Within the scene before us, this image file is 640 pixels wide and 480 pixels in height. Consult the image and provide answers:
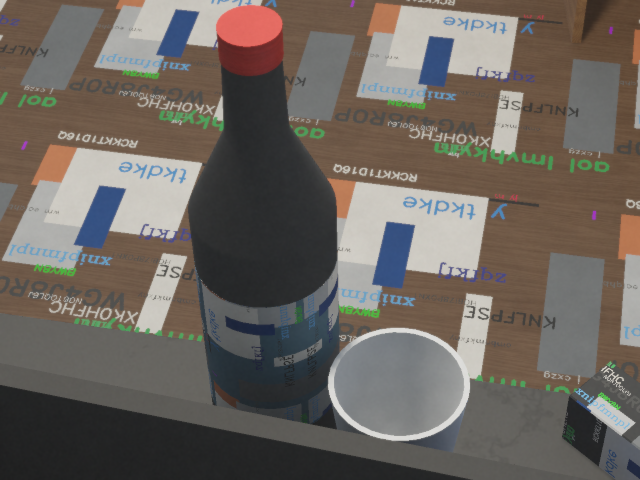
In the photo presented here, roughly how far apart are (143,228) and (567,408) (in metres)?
1.132

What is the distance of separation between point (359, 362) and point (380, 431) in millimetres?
64

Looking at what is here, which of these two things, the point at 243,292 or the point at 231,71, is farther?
the point at 243,292

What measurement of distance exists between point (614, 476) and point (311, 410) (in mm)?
182

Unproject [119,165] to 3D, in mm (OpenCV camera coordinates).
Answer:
(-279, -104, 1966)

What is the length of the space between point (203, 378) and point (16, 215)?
1.084 meters

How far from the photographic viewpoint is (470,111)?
2.027m

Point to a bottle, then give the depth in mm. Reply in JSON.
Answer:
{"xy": [264, 240], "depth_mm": 691}

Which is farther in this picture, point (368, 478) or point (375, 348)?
point (375, 348)

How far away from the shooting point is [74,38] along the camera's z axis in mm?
2163

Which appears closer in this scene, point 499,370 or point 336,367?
point 336,367

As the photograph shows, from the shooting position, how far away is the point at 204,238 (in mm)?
703

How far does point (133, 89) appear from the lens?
6.815 ft

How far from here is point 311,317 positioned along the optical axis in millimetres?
740

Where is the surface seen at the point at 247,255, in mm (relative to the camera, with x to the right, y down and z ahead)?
(-36, 8, 695)

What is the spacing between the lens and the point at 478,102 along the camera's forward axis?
80.33 inches

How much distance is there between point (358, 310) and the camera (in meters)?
1.774

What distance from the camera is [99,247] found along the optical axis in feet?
6.099
